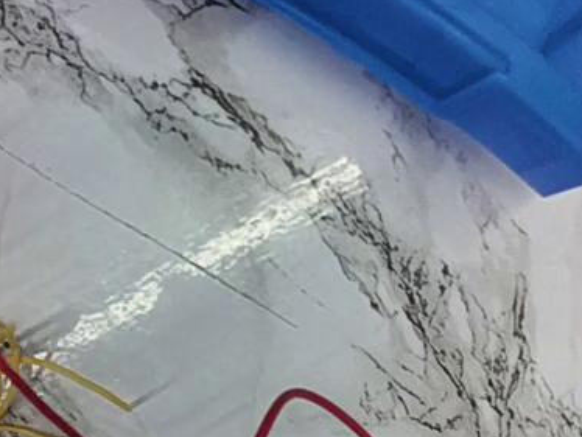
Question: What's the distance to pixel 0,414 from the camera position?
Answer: About 13.3 cm.

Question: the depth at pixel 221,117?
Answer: About 16.0 cm.

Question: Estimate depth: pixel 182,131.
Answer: About 15.7 cm.

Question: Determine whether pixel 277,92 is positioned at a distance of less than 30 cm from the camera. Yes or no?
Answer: Yes.

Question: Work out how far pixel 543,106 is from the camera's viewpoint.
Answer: About 11.9 cm.

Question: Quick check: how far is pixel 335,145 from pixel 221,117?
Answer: About 3.6 cm.

